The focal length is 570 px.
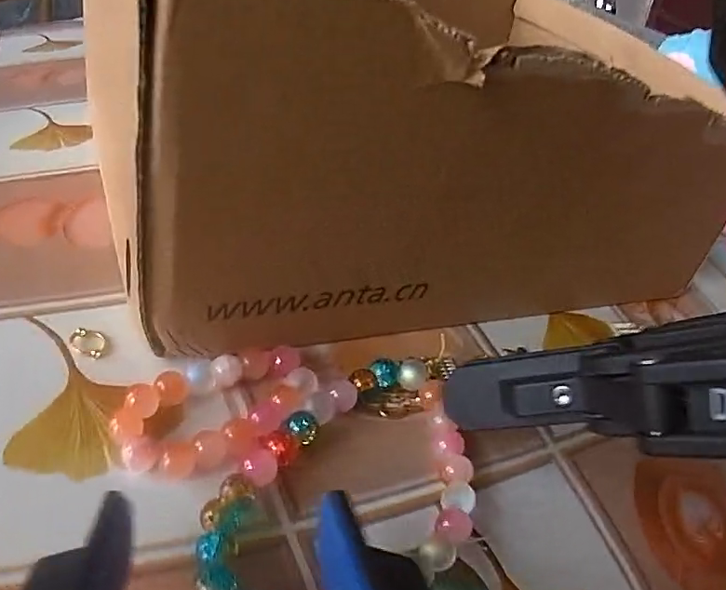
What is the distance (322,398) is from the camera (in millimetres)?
158

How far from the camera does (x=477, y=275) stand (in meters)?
0.19

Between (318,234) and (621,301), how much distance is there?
17.3 centimetres

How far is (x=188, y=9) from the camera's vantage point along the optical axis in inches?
3.82

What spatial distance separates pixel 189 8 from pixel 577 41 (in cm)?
30.7

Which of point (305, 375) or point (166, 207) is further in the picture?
point (305, 375)

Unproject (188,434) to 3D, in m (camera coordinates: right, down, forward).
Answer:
(-0.046, 0.037, 0.143)

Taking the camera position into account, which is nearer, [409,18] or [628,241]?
[409,18]

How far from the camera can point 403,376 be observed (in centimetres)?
17.5

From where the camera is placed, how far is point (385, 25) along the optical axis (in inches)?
4.58

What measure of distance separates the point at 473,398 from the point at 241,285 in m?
0.07

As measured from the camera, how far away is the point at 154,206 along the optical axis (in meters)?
0.12

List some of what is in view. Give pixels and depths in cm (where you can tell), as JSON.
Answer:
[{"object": "cardboard box", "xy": [404, 156], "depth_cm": 14.5}, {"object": "bead necklace", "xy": [264, 435]}]

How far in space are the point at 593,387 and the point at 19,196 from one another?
0.733 ft

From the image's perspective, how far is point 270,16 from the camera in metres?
0.10

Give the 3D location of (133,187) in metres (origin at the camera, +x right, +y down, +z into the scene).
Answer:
(-0.052, -0.026, 0.124)

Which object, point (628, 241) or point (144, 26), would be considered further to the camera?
point (628, 241)

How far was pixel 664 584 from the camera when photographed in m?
0.14
